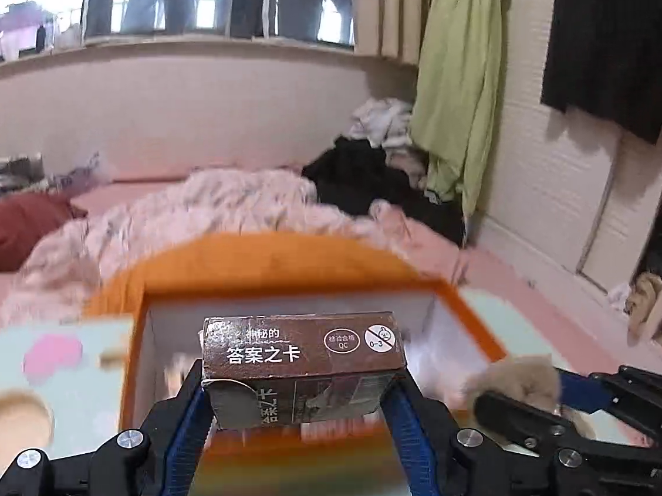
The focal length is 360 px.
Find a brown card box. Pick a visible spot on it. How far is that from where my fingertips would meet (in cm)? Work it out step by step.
Where the fingertips would meet: at (294, 371), depth ≈ 13.1 cm
Brown card box: at (270, 369), depth ≈ 9.7 cm
Ahead = object depth - fingertip depth = 9.7 - 13.1 = -3.4 cm
Right of the fingertips ≈ -0.7 cm
Down from the fingertips ≈ -0.9 cm
Straight-line distance = √(ahead² + right² + down²) = √((-3.4)² + (-0.7)² + (-0.9)²) = 3.6 cm
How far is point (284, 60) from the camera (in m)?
1.233
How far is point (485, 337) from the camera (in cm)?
23.7
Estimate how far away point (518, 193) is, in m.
0.993
